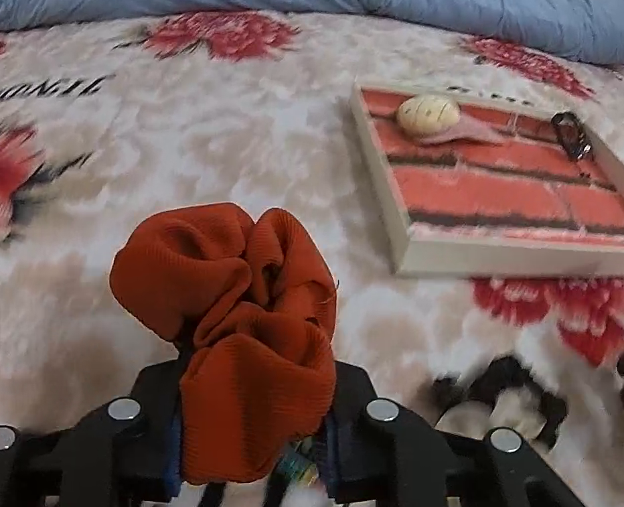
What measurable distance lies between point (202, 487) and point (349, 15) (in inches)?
31.33

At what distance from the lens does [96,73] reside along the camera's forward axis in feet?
1.496

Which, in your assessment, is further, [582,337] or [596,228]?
[596,228]

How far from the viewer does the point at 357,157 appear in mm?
360

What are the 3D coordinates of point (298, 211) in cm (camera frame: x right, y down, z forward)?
(-0.9, -3.0, 29.5)

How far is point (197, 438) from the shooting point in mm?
80

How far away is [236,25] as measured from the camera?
23.75 inches

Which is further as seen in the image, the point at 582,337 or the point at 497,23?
the point at 497,23

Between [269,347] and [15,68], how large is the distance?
2.169ft

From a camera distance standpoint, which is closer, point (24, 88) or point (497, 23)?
point (24, 88)

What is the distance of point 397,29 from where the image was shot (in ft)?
2.223

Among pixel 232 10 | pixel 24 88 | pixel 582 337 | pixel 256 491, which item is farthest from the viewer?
pixel 232 10

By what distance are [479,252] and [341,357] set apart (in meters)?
0.114

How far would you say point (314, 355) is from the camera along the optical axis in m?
0.092

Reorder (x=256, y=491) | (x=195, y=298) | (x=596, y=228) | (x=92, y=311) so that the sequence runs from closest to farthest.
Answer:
(x=195, y=298) → (x=256, y=491) → (x=92, y=311) → (x=596, y=228)

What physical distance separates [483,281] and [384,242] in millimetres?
77

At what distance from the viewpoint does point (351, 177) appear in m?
0.340

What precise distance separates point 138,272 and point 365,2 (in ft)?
2.605

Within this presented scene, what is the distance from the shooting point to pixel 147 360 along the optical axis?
8.05 inches

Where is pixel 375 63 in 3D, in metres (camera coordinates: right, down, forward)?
(0.096, -0.261, 0.532)

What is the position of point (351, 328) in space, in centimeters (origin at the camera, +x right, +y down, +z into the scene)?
(2.4, 4.4, 23.9)

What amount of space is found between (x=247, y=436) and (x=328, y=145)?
1.043 ft

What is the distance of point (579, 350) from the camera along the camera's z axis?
9.50 inches
